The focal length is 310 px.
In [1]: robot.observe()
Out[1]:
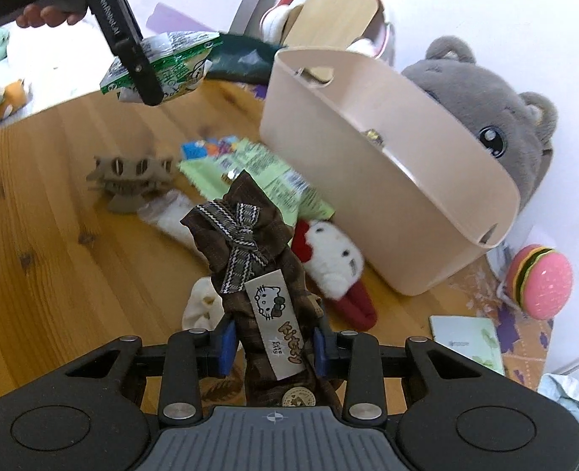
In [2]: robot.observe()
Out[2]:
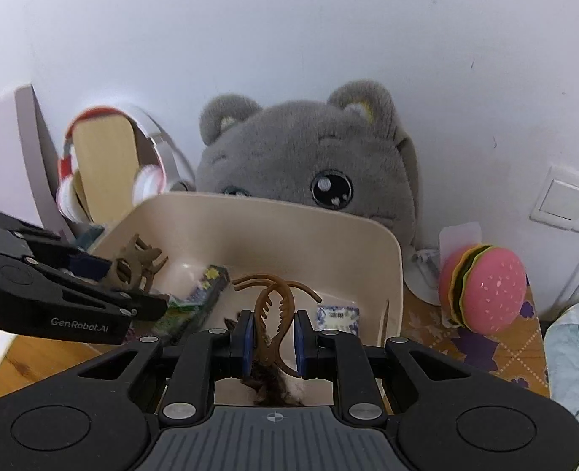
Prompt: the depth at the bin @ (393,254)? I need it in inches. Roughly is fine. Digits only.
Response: 11

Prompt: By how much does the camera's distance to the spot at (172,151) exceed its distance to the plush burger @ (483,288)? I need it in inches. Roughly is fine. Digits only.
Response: 5

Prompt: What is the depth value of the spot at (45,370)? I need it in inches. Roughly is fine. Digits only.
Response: 12

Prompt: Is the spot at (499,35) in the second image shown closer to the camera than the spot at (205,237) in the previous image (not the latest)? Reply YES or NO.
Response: NO

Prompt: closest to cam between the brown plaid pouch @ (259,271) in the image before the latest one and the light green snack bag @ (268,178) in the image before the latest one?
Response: brown plaid pouch

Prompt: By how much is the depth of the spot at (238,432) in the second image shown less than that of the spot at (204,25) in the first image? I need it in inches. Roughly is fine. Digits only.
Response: 21

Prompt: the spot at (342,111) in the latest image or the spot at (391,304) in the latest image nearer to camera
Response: spot at (391,304) in the latest image

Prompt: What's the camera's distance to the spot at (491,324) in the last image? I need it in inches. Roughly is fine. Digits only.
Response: 10

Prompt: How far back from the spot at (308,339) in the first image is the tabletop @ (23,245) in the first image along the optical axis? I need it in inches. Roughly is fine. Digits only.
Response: 4

